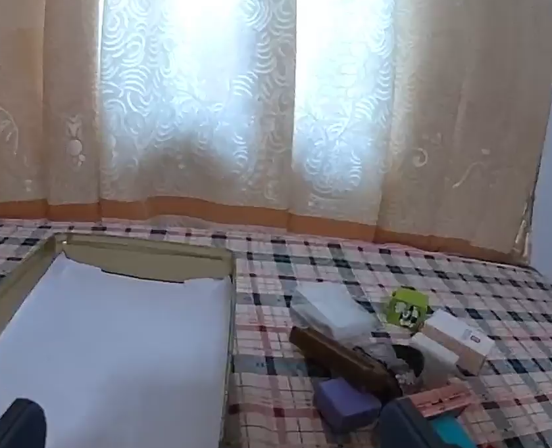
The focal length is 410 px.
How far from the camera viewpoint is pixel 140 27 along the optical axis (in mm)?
462

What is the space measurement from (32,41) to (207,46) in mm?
240

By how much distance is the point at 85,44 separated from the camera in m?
0.444

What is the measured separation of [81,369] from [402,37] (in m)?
0.580

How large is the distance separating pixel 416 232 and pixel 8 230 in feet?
2.103

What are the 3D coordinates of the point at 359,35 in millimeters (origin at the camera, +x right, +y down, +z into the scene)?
(122, -263, 507)

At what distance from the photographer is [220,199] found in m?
0.590

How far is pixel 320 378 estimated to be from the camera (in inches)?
12.47

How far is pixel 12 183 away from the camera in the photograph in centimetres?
51.3

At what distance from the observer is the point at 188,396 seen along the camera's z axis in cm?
26.2

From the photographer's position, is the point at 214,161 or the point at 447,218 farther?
the point at 447,218

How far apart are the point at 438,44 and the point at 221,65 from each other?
32.5 cm

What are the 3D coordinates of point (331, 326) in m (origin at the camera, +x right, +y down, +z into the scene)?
(0.052, 0.092, 0.359)

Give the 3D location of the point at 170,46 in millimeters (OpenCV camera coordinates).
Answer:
(-134, -249, 505)

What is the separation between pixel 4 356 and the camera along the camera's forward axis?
0.249m

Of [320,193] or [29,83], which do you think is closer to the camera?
[29,83]

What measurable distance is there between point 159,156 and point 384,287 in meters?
0.359

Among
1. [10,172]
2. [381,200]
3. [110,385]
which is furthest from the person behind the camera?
[381,200]

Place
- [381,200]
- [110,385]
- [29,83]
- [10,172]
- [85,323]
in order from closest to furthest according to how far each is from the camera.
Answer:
[110,385]
[85,323]
[29,83]
[10,172]
[381,200]

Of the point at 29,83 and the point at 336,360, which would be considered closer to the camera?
the point at 336,360

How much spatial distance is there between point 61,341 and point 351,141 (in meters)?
0.454

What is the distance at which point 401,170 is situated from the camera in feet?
1.999

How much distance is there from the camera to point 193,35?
1.635 ft
